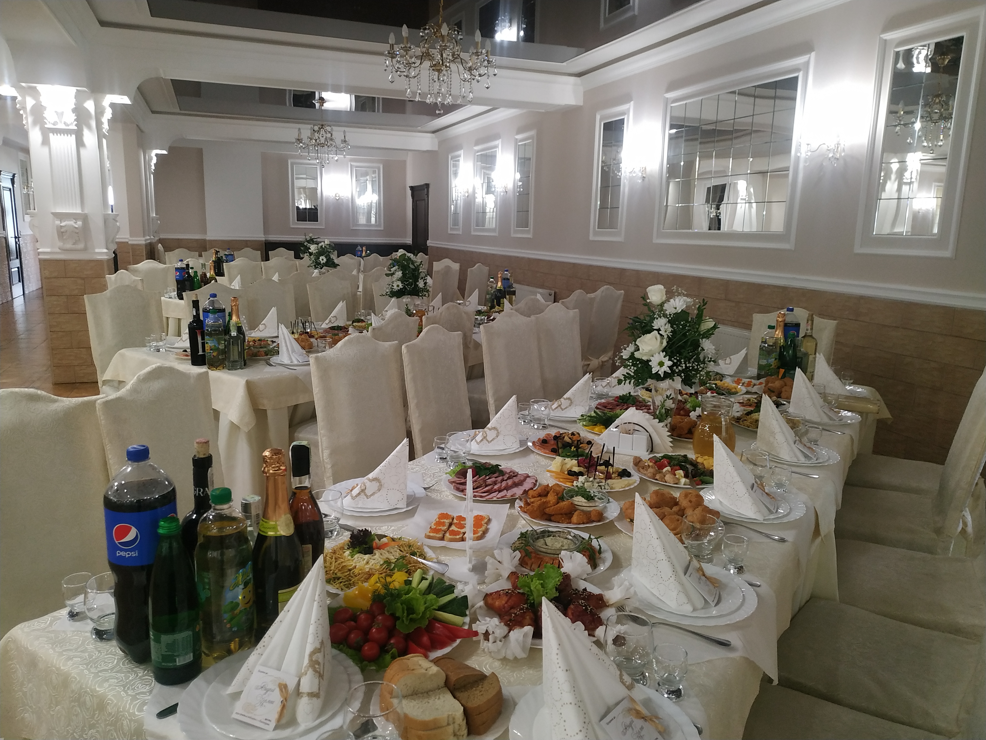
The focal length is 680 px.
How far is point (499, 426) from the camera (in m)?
1.918
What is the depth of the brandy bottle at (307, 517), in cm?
117.4
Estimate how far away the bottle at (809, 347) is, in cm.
320.1
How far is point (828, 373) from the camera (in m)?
2.811
